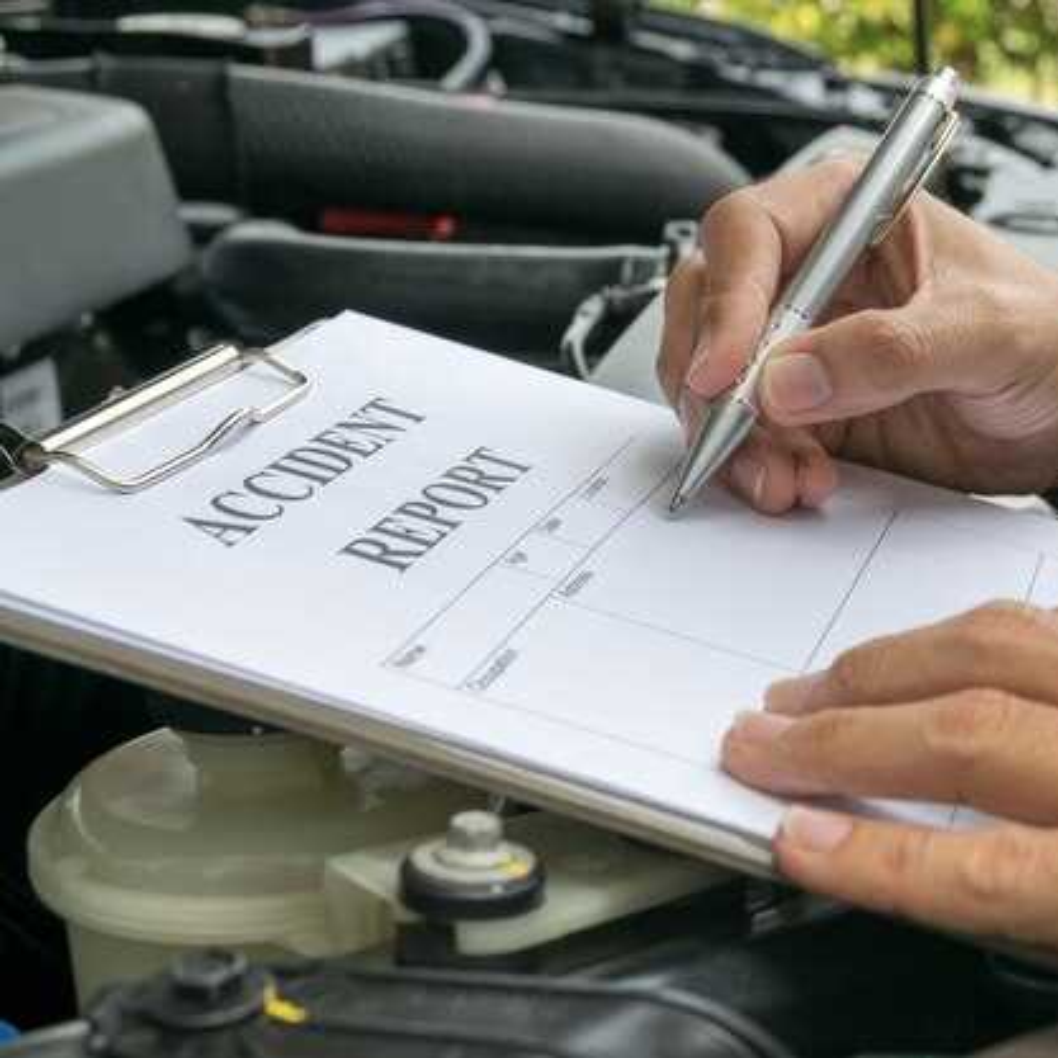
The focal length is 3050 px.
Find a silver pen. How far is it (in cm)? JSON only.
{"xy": [830, 262], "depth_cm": 74.9}
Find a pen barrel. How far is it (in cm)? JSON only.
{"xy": [871, 201], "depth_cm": 75.9}
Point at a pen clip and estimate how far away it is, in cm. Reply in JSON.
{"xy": [919, 178], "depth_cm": 77.0}
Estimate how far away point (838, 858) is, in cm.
57.0
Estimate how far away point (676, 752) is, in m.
0.59
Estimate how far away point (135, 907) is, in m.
0.58
